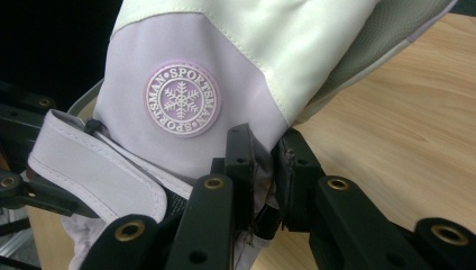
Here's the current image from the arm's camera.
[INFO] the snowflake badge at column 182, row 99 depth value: 9.6 centimeters
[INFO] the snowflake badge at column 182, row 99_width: 2.8 centimeters
